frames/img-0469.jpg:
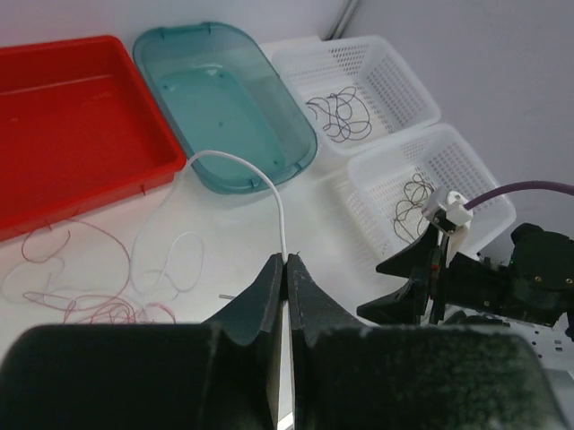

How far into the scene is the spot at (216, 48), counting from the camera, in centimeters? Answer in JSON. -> {"answer_cm": 74.2}
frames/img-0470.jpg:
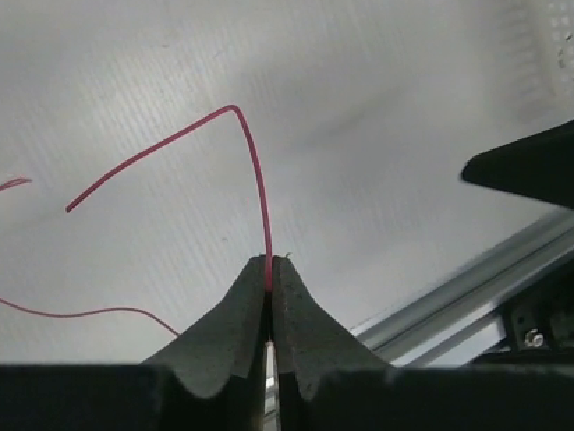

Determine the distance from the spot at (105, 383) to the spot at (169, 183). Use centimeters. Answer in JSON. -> {"answer_cm": 30.0}
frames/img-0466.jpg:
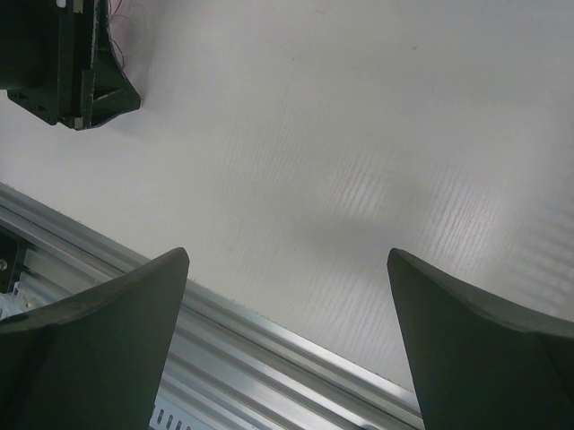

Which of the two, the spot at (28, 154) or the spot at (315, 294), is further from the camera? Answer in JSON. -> {"answer": "spot at (28, 154)"}
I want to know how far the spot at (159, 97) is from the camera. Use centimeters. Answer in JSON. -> {"answer_cm": 34.1}
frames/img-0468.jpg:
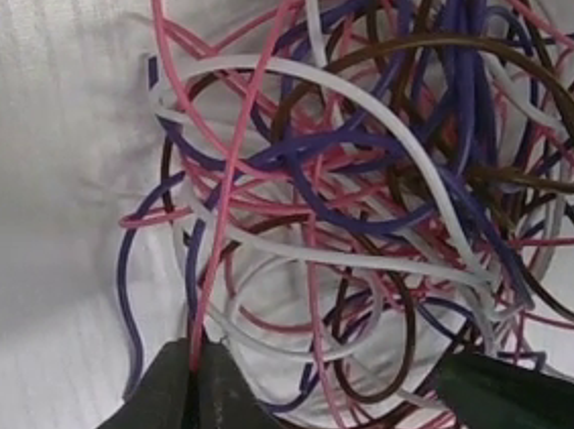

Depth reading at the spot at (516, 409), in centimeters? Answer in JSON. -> {"answer_cm": 13.1}
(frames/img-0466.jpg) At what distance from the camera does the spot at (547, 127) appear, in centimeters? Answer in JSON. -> {"answer_cm": 25.1}
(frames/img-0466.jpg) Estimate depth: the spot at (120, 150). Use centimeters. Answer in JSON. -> {"answer_cm": 35.7}
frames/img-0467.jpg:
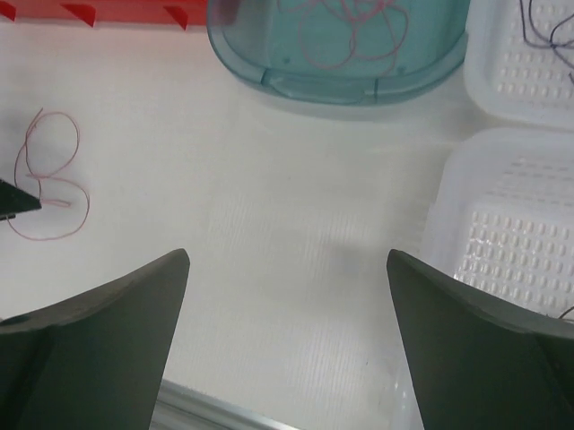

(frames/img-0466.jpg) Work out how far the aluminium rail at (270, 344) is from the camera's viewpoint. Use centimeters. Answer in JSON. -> {"answer_cm": 32.1}
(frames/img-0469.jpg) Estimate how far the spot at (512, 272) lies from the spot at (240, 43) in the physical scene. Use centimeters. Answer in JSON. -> {"answer_cm": 66.5}
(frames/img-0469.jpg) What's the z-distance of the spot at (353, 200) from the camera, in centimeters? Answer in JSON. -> {"answer_cm": 69.3}
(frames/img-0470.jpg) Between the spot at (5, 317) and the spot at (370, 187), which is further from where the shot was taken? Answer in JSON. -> {"answer": "spot at (370, 187)"}
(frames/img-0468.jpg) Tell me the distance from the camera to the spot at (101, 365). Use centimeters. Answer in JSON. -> {"answer_cm": 16.9}
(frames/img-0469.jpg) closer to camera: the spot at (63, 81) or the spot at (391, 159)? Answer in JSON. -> {"answer": "spot at (63, 81)"}
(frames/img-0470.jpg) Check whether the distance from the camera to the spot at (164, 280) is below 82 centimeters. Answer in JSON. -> {"answer": true}
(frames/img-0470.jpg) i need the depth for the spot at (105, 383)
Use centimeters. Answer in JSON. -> {"answer_cm": 3.3}
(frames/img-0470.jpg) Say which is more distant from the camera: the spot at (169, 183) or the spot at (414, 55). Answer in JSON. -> {"answer": "spot at (414, 55)"}
